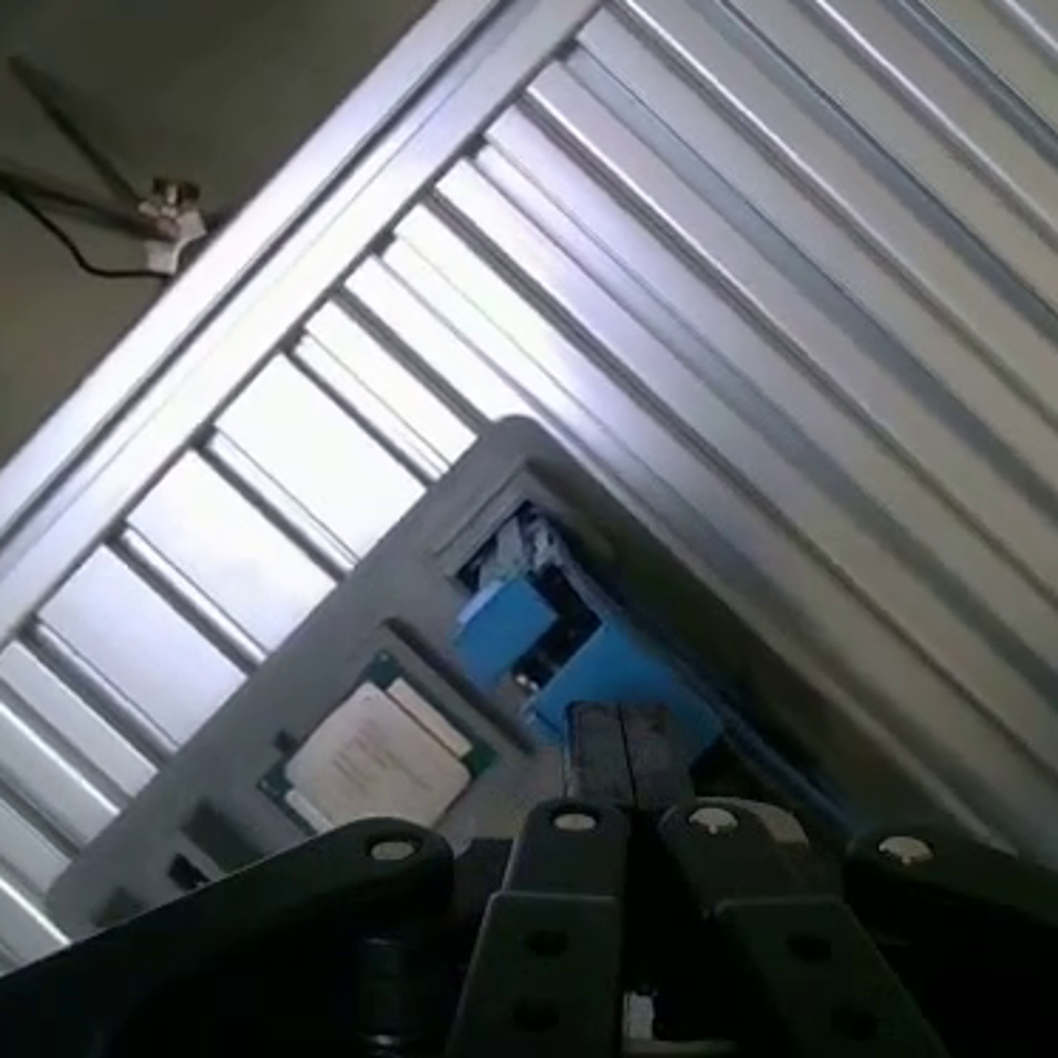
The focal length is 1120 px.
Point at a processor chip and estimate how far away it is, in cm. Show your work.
Location: (370, 758)
Edges: (324, 718), (435, 820)
Size in the image = √((435 - 324)² + (820 - 718)²) = 151 px
True size ≈ 4.2 cm
Depth = focal length · true size / size in the image = 1120 · 4.2 / 151 = 31.2 cm
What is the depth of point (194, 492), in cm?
33.3
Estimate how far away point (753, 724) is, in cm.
33.3
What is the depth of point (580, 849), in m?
0.103
